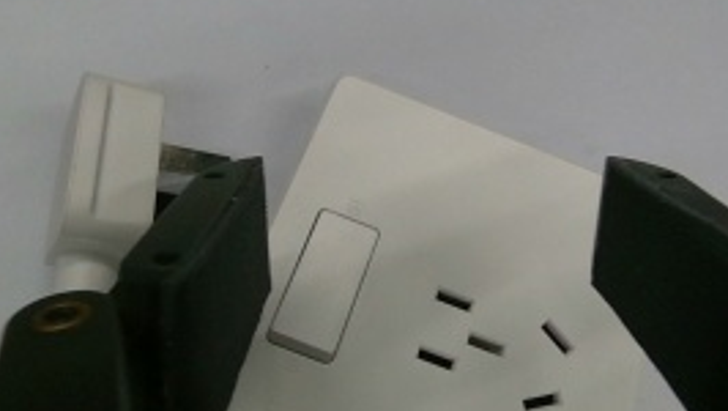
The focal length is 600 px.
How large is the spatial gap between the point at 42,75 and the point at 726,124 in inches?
7.70

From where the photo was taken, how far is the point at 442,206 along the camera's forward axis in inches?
5.16

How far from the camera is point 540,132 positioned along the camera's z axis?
168 millimetres

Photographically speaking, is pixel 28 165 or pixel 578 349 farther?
pixel 28 165

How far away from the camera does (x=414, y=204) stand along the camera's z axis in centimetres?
13.1

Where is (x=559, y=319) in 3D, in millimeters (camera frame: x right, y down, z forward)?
(42, 24, 125)

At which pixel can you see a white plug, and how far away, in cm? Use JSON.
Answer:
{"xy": [99, 176], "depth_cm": 11.5}

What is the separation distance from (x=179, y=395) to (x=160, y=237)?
20mm

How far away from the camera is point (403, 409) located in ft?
0.380

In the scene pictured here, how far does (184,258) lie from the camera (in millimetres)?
72

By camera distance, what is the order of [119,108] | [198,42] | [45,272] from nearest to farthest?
[119,108] → [45,272] → [198,42]

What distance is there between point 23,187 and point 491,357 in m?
0.116

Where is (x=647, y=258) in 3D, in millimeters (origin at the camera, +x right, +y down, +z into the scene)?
(42, 8, 87)

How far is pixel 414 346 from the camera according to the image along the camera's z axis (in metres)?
0.120

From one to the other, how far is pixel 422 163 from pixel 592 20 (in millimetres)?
91

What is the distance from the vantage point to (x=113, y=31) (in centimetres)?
16.3

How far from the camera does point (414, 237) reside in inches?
5.04

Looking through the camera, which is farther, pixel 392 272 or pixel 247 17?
pixel 247 17
